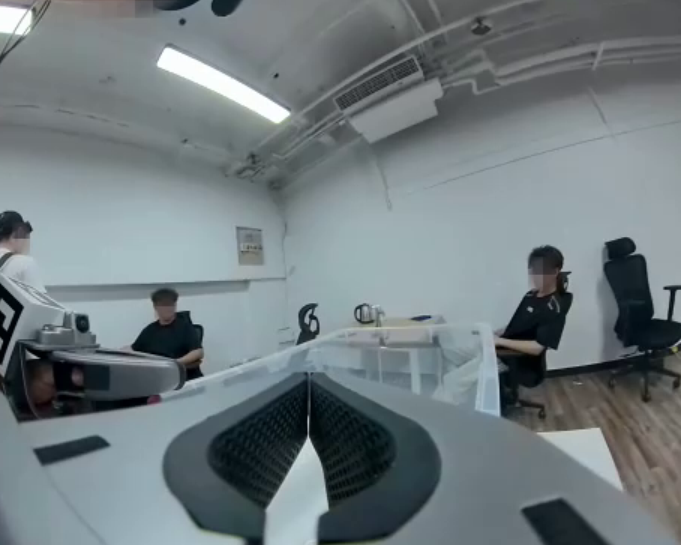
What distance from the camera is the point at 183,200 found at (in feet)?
7.545

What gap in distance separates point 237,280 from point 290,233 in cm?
114.8

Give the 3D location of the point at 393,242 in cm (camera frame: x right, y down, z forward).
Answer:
(63.2, -34.9, 266.5)

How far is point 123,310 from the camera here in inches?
67.06

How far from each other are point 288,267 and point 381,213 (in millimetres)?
1710

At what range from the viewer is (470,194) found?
2176mm

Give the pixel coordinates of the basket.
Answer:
(437,355)

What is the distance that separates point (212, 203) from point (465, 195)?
3.040 m

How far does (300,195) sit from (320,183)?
15.83 inches

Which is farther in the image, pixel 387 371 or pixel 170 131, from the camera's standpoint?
pixel 170 131

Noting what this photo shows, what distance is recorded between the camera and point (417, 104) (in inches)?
75.77

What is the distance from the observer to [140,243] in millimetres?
1867

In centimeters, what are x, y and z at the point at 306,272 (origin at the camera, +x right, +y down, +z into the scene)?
(-50.2, 0.4, 336.1)

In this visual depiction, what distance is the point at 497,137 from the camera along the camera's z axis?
1.950 metres

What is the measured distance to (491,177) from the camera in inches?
80.32

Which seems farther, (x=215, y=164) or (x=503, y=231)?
(x=215, y=164)

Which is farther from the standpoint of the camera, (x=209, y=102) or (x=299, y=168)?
(x=299, y=168)

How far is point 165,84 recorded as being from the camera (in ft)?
4.593
